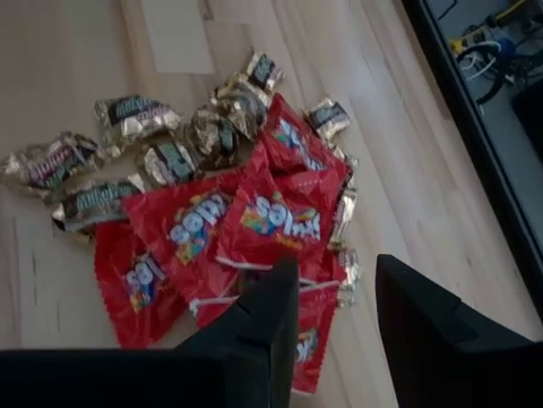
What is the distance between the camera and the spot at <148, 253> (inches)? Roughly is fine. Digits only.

7

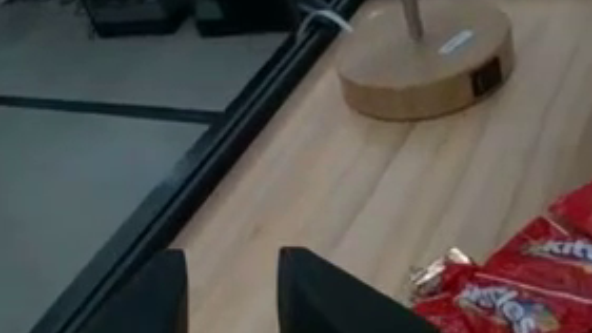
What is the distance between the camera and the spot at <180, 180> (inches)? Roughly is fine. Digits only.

22

